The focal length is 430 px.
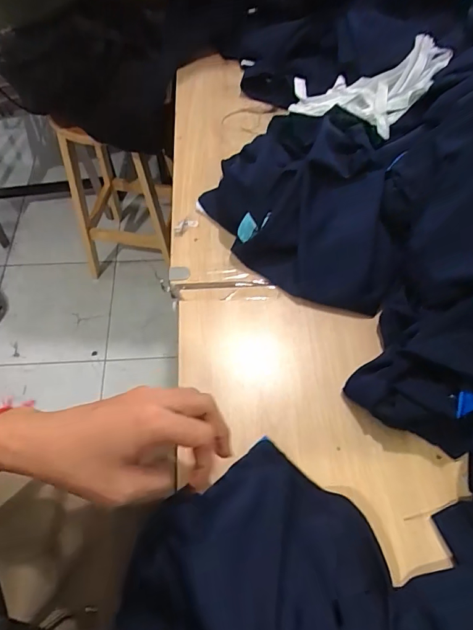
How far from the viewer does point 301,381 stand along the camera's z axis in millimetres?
506

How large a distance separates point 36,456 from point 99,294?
4.290 ft

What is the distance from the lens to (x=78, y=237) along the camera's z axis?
1.740m

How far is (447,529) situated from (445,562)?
0.029 meters

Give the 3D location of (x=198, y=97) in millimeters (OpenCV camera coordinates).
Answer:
(-69, -395, 770)

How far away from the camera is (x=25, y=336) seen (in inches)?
58.01

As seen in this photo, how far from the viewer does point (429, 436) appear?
0.454 metres

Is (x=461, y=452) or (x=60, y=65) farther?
(x=60, y=65)

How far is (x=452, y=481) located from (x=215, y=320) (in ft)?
1.049

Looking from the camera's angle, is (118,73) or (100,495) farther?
(118,73)

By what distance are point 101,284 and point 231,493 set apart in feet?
4.273

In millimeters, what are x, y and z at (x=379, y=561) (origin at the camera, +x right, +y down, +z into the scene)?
(128, 221, 382)

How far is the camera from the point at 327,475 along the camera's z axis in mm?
444

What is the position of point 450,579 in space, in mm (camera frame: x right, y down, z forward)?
(192, 238, 382)

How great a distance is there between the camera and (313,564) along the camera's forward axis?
371 mm

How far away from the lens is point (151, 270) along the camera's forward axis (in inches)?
64.92

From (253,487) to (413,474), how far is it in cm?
17.3

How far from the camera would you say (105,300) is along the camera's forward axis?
1528 millimetres

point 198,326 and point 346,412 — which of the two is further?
point 198,326

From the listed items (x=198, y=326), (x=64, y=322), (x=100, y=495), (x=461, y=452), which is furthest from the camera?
(x=64, y=322)

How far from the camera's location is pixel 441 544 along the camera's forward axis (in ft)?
1.353

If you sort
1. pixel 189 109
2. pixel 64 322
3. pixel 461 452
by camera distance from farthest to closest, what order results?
pixel 64 322, pixel 189 109, pixel 461 452

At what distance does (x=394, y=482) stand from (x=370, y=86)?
602mm
